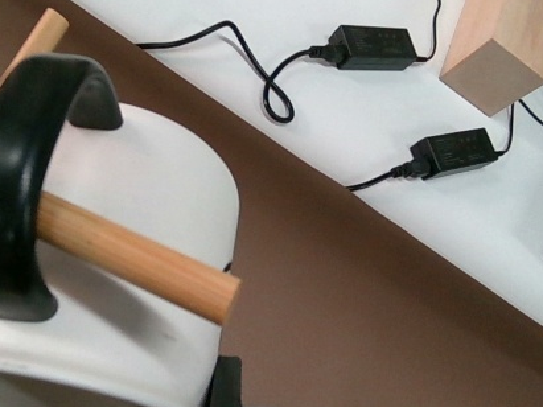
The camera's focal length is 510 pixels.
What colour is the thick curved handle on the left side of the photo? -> Black
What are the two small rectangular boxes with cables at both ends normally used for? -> They convert mains electricity into a suitable supply for electronic devices.
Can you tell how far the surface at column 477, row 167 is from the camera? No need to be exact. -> 66 cm
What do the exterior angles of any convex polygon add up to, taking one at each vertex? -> 360 degrees
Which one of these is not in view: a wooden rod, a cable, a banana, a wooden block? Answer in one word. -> Banana
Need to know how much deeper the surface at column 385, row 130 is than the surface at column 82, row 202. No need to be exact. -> 49 cm
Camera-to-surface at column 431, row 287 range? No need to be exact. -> 56 cm
